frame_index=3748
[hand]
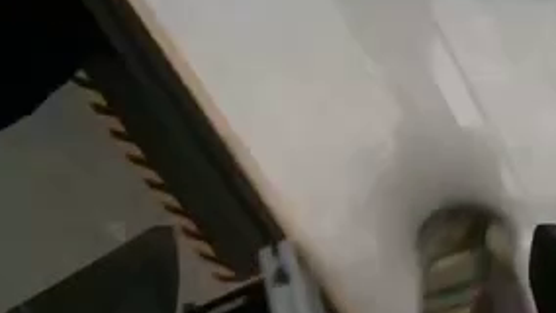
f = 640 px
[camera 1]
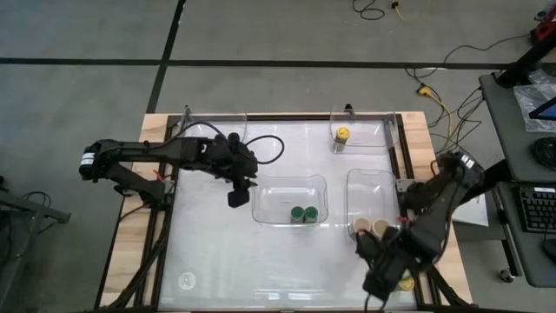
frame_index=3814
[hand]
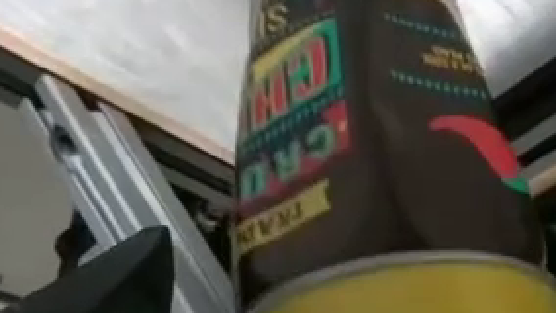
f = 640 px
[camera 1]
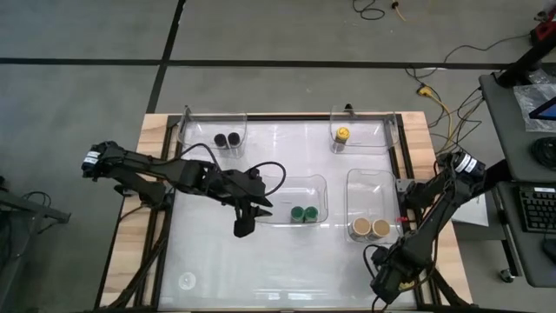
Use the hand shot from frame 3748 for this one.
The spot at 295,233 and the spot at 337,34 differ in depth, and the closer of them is the spot at 337,34.
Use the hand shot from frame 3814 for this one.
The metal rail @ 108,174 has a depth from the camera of nineteen centimetres.
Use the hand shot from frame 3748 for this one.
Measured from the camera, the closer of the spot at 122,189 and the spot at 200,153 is the spot at 200,153.
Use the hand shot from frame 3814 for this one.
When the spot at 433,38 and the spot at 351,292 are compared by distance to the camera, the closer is the spot at 351,292.
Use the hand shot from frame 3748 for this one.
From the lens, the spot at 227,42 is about thirty-one centimetres away.
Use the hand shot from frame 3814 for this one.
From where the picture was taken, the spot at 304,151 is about ten centimetres away.
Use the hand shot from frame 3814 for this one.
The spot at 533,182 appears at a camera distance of twenty-two centimetres.
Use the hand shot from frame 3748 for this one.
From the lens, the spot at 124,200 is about one hundred forty-two centimetres away.
